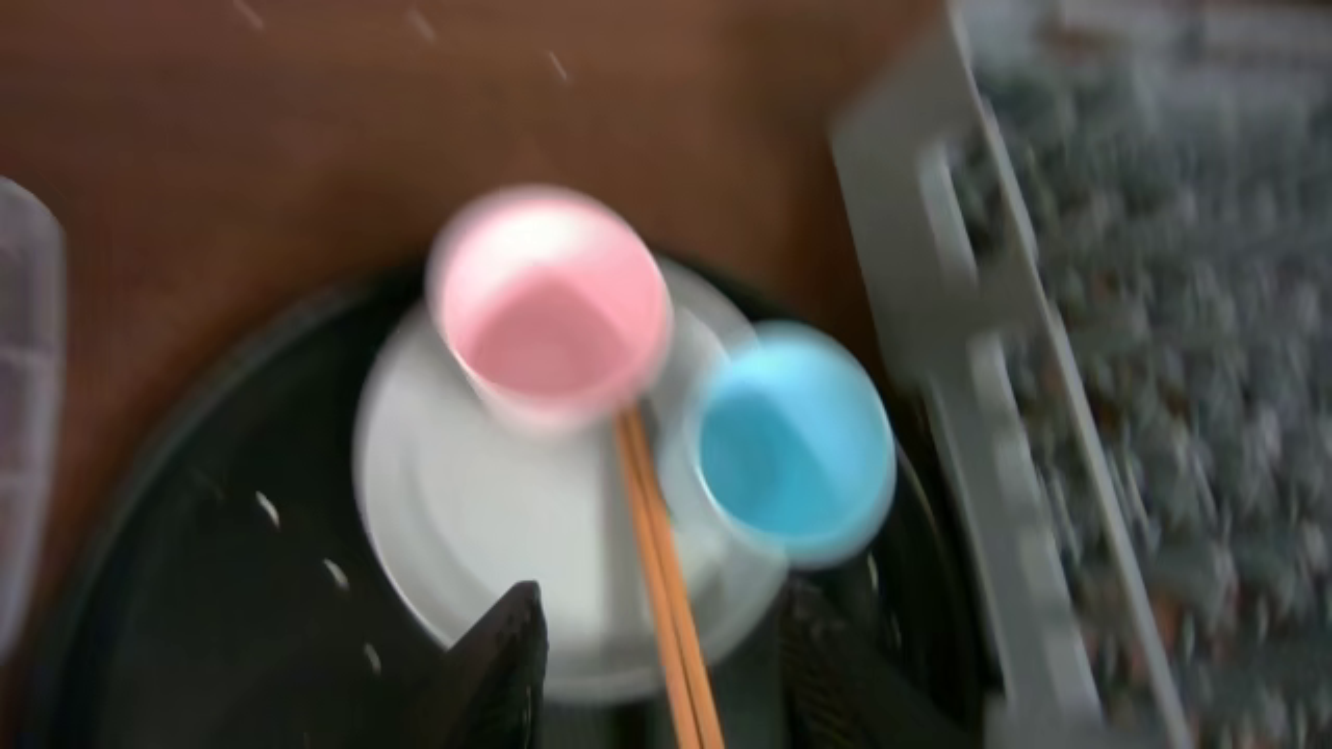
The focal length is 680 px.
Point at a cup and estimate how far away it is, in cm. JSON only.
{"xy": [779, 458], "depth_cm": 27.5}
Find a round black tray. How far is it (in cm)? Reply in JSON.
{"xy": [200, 654], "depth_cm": 24.8}
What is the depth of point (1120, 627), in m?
0.251
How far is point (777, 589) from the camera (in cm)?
29.4
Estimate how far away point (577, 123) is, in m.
0.361
